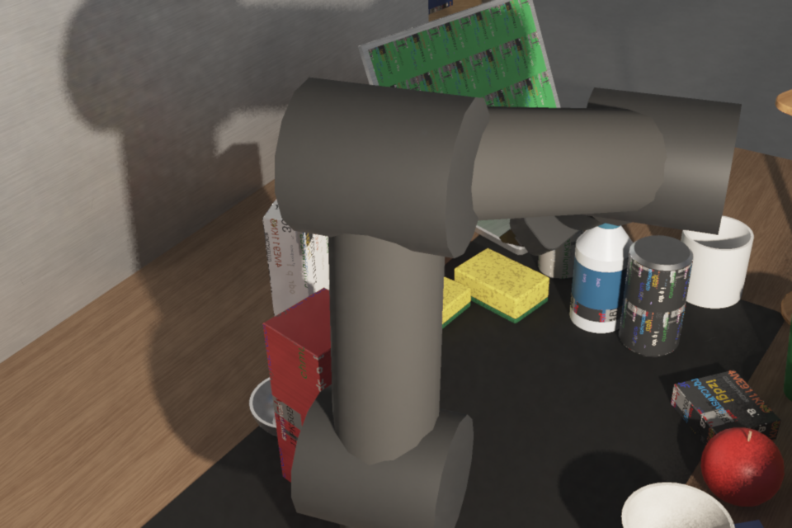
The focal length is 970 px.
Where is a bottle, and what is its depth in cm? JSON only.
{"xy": [600, 278], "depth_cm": 107.1}
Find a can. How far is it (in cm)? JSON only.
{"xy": [655, 295], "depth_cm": 102.4}
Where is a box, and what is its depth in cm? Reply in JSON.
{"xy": [723, 406], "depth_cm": 96.4}
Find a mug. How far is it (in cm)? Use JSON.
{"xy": [718, 266], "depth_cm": 111.2}
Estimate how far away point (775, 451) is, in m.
0.870
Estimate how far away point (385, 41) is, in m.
1.354
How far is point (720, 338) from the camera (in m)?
1.097
